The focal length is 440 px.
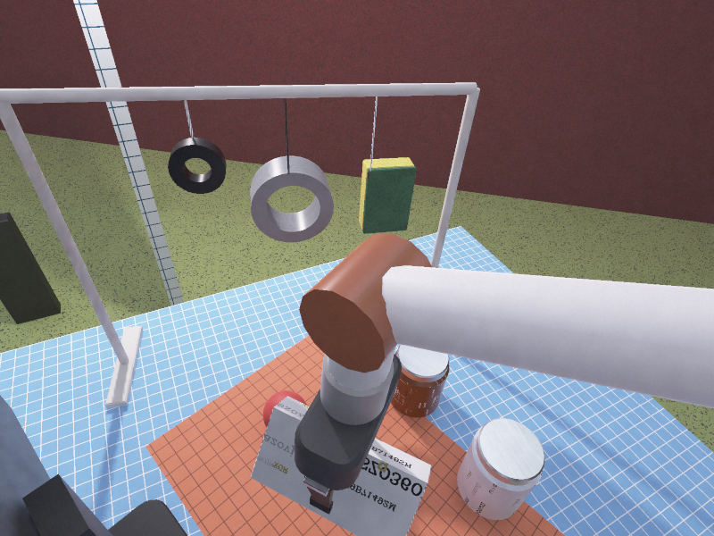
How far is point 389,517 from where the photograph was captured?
441 mm

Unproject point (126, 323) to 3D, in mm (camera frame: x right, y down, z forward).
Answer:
(-429, 104, 812)

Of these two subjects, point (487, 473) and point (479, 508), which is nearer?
point (487, 473)

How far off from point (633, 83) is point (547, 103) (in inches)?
17.03

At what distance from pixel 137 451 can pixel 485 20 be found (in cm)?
249.4

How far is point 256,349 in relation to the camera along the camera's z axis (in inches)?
30.87

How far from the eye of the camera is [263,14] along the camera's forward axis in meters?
2.45

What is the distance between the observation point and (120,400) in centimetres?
68.1

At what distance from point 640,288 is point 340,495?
377mm

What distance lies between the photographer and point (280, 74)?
2.65 meters

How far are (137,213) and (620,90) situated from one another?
9.246 feet

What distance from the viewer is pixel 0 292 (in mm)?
1769

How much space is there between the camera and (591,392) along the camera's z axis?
755 mm

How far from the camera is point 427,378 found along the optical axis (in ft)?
2.07

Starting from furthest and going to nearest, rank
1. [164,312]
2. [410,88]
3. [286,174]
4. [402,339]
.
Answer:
[164,312], [286,174], [410,88], [402,339]

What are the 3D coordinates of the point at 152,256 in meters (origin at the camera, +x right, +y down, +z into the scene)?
(-1.066, -0.058, 2.273)

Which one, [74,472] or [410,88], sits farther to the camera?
[74,472]
